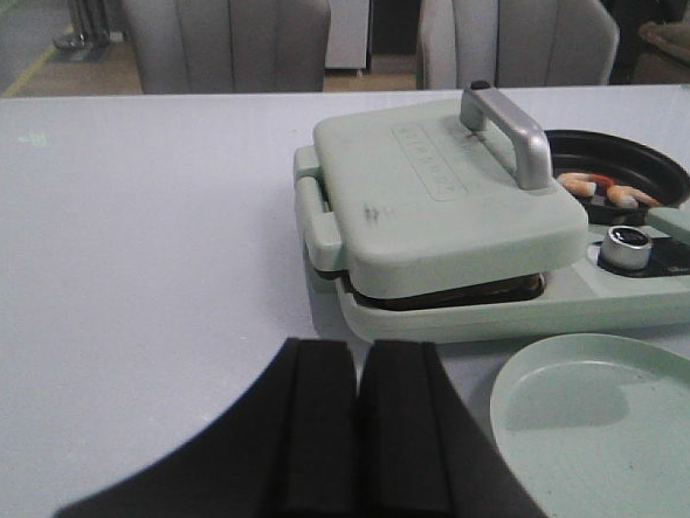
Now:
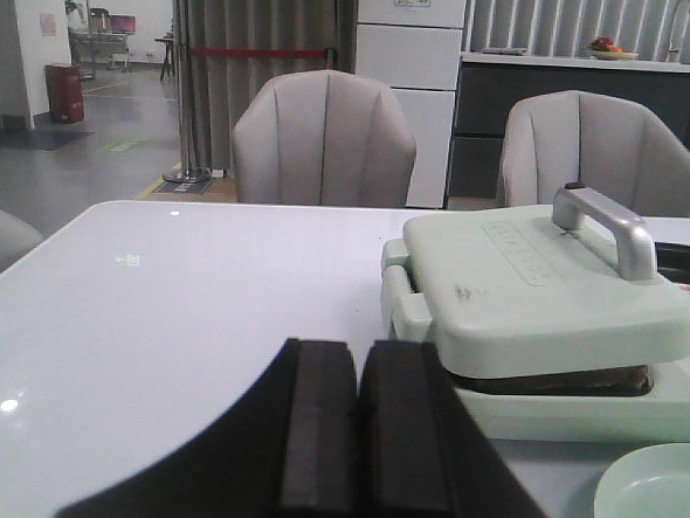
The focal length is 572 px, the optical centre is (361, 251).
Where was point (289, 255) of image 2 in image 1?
[199, 157]
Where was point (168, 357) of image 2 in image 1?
[81, 287]
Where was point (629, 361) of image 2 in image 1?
[524, 271]
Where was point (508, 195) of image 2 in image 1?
[426, 64]
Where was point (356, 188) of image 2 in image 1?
[270, 59]
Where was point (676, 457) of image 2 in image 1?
[564, 346]
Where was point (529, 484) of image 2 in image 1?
hidden
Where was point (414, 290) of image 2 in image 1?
[326, 205]
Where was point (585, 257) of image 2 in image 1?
[489, 164]
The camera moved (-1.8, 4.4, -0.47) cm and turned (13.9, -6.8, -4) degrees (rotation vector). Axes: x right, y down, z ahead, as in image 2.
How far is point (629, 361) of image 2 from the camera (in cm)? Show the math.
In image 1: (524, 271)
Lens distortion: small
With the camera's turn undone = (524, 271) rotated by (-13.9, 6.8, 4) degrees = (602, 433)
Disparity in y = 433 - 361 = 72 px
Pixels from centre = 433 - 251 = 182 px
Depth = (focal length × move down - pixels from centre × move ahead) / disparity = (572 × 4.4 - 182 × (-0.47)) / 72 = (2516.8 - (-85.54)) / 72 = 2602.34 / 72 = 36.1 cm
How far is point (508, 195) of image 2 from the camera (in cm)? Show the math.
In image 1: (426, 64)
Lens distortion: small
With the camera's turn undone = (426, 64) rotated by (-13.9, 6.8, 4) degrees = (499, 214)
Disparity in y = 214 - 195 = 19 px
Pixels from centre = 214 - 251 = -37 px
Depth = (focal length × move down - pixels from centre × move ahead) / disparity = (572 × 4.4 - (-37) × (-0.47)) / 19 = (2516.8 - 17.39) / 19 = 2499.41 / 19 = 131.5 cm
